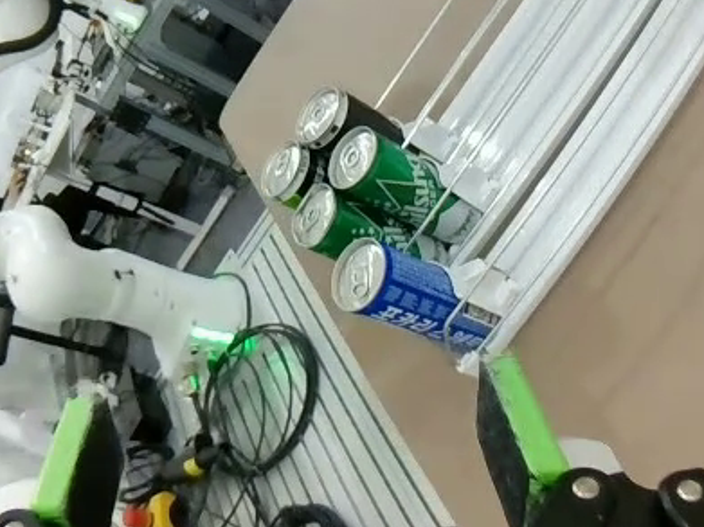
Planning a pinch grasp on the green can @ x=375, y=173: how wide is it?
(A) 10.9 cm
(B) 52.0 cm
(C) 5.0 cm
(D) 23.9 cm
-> (C) 5.0 cm
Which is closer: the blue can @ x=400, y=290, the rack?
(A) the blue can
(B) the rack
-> (A) the blue can
